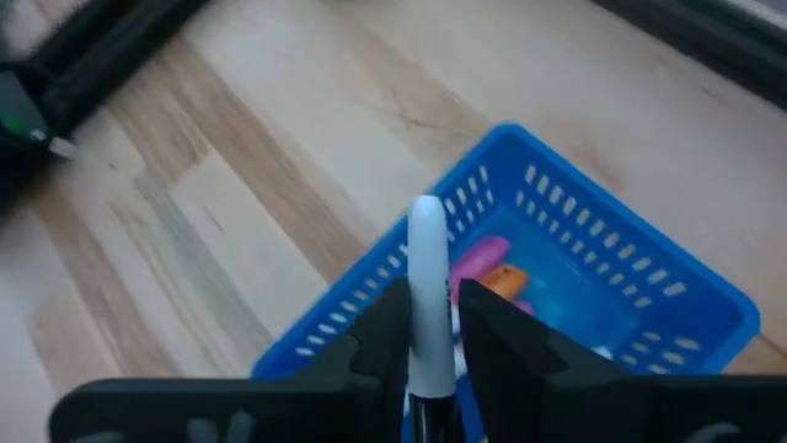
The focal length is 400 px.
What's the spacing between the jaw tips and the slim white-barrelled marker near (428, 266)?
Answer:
roughly 0.4 in
